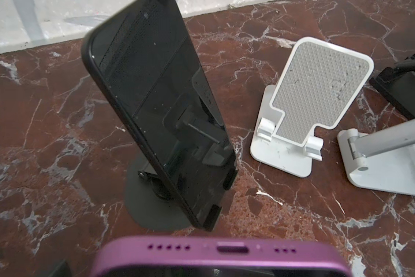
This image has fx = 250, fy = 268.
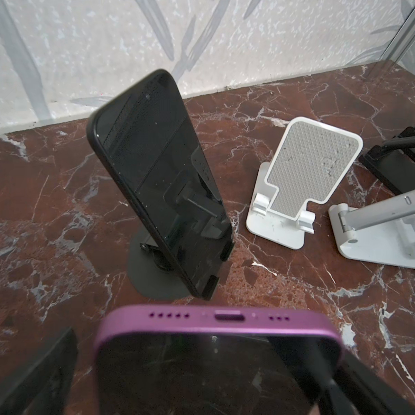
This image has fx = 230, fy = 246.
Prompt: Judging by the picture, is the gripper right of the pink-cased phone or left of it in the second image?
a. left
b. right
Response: b

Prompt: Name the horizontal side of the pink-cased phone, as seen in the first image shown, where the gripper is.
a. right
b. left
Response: a

